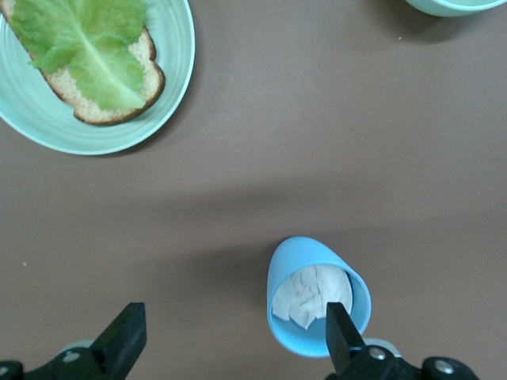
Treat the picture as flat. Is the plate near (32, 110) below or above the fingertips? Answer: above
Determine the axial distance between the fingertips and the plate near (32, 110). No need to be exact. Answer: approx. 13 centimeters
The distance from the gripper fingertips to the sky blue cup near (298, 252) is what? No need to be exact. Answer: approx. 12 centimeters
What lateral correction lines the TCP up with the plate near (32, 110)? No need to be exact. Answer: left 20 centimeters
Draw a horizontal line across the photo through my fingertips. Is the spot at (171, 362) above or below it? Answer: below
